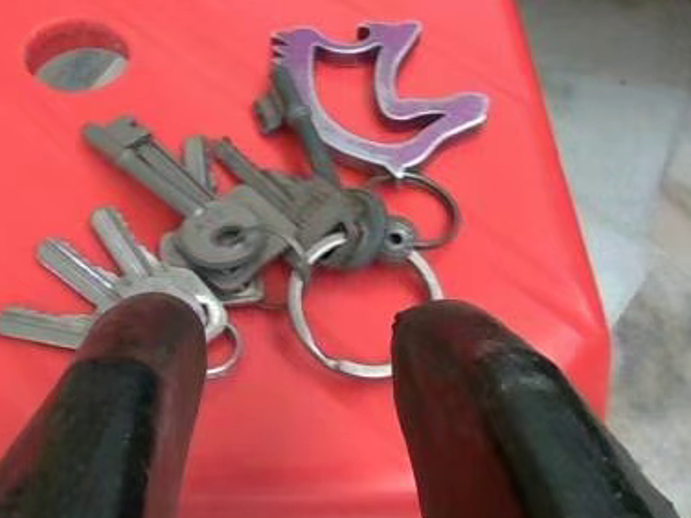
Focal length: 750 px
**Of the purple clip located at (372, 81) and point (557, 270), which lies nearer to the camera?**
Point (557, 270), I think.

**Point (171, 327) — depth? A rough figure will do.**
It's about 0.09 m away.

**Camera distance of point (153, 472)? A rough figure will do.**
That's 0.06 m.

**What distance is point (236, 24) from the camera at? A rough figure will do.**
Somewhere near 0.21 m.

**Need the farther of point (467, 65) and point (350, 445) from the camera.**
Point (467, 65) is deeper.

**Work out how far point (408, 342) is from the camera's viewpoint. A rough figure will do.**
Estimated at 0.10 m.

